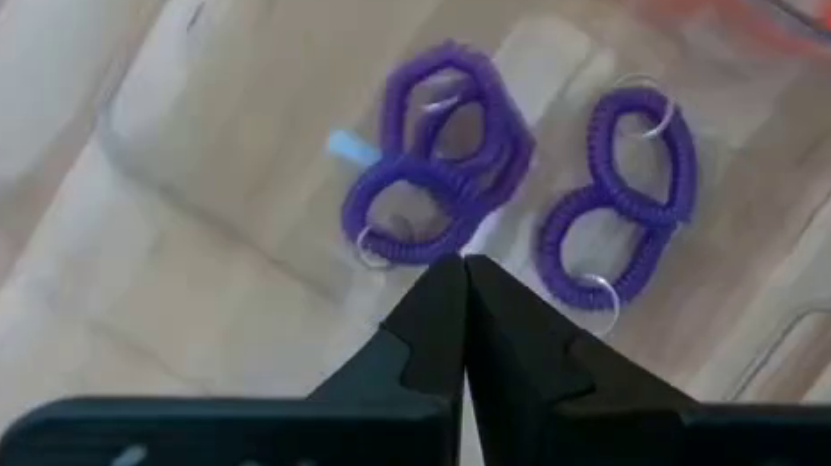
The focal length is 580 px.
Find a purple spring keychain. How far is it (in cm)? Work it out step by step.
Pixel: (605, 194)
Edges: (576, 306), (670, 103)
Size in pixels = √((670 - 576)² + (306 - 103)²) = 224 px
Physical size ≈ 8.9 cm
Depth = focal length · physical size / size in pixels = 580 · 8.9 / 224 = 23.0 cm
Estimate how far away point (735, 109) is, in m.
0.237
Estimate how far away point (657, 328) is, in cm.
24.8
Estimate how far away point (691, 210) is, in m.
0.224
